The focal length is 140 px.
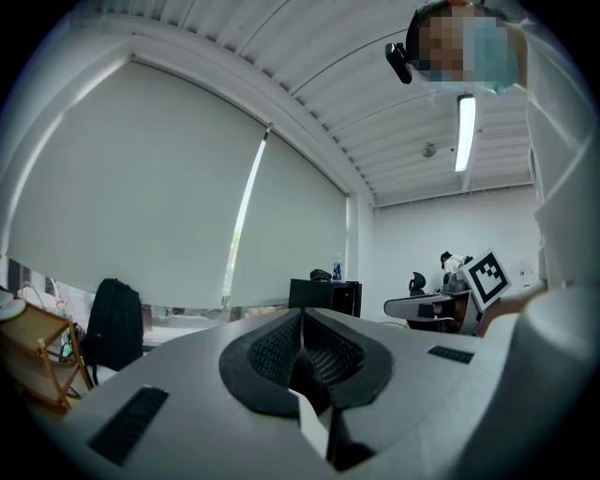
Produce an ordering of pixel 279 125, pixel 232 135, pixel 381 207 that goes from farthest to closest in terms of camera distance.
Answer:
pixel 381 207, pixel 279 125, pixel 232 135

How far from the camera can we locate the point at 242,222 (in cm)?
105.0

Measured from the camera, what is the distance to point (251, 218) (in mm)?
1108

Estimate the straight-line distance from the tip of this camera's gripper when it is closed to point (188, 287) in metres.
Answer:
0.999

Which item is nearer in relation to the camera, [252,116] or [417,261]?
[252,116]

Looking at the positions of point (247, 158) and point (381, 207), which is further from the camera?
point (381, 207)

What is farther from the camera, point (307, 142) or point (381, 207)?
point (381, 207)

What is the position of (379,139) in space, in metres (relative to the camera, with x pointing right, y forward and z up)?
(1.114, 1.597, 1.407)

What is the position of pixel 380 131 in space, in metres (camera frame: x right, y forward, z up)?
(1.071, 1.475, 1.437)

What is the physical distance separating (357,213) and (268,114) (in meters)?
1.962

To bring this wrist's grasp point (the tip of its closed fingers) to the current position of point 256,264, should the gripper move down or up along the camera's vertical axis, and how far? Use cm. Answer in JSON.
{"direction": "down", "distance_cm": 16.1}

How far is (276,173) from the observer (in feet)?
4.400

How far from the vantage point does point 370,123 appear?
1.386 meters

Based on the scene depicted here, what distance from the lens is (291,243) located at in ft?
4.586

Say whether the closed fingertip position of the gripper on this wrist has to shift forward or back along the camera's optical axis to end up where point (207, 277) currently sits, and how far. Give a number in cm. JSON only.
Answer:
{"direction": "forward", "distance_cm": 72.9}

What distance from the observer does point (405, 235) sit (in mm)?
2560

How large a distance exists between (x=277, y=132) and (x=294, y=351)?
6.065 ft

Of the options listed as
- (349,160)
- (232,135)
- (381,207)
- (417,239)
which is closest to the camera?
(232,135)

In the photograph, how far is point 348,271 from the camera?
85.05 inches

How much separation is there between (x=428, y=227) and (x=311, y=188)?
2557 mm

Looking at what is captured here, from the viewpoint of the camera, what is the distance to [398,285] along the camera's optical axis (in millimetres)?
2397

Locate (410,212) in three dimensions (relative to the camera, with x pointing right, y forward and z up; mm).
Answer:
(2393, 2596, 568)

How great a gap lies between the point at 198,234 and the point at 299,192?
1127mm

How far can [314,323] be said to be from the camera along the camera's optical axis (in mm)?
89

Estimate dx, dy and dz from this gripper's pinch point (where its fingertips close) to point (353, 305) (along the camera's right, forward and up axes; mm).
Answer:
(408, 887, -469)

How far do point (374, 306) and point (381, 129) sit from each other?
310.1cm

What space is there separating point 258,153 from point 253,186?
36.9 cm
